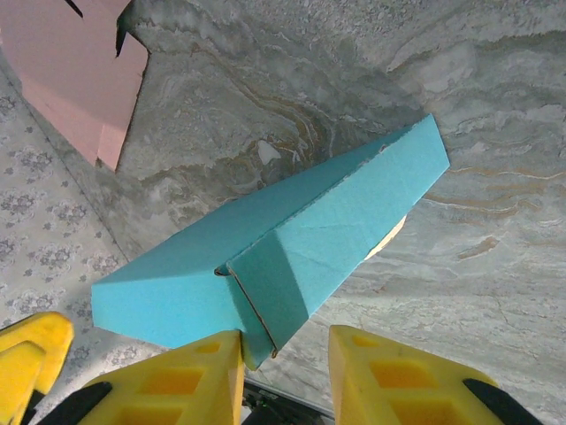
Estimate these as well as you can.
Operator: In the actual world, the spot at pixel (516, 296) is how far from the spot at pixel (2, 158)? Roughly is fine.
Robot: approx. 778 millimeters
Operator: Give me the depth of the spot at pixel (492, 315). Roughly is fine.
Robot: approx. 195 millimeters
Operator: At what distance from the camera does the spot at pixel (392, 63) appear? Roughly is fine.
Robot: approx. 163 millimeters
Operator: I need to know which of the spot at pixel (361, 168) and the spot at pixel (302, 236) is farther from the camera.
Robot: the spot at pixel (361, 168)
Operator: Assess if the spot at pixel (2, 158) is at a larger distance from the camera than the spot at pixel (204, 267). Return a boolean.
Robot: true
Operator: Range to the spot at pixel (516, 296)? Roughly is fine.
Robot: approx. 179 millimeters
